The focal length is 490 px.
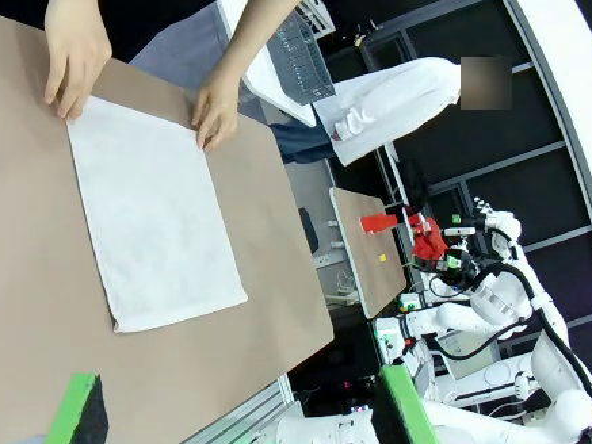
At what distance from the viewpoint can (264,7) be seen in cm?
86.7

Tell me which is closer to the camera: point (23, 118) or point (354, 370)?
point (23, 118)

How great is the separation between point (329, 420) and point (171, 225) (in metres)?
0.611

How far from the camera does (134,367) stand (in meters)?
0.563

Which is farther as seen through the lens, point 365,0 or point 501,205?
point 365,0

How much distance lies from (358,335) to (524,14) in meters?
2.942

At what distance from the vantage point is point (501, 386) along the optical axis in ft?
10.257

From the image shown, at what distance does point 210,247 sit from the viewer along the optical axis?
2.709ft

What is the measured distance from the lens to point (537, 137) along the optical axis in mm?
3555

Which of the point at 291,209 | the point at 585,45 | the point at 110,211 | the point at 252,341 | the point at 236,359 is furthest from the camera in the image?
the point at 585,45

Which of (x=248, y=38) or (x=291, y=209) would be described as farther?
(x=291, y=209)

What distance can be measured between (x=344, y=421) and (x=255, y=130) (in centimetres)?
73.1

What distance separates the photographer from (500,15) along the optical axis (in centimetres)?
361.1

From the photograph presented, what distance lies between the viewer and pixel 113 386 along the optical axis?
0.519 m

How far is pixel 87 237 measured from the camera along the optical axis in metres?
0.563

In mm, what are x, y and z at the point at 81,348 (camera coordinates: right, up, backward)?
(-235, -140, -496)

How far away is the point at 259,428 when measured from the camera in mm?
1032

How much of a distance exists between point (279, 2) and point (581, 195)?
11.295 feet

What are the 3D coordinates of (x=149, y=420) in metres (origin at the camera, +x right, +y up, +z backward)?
(-0.177, -0.245, -0.554)

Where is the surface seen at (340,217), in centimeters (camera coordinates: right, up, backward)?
(18.9, 2.1, -207.1)

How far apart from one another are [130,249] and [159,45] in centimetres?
237.2

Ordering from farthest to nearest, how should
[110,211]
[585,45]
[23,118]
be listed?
1. [585,45]
2. [110,211]
3. [23,118]

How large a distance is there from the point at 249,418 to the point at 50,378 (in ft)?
2.115
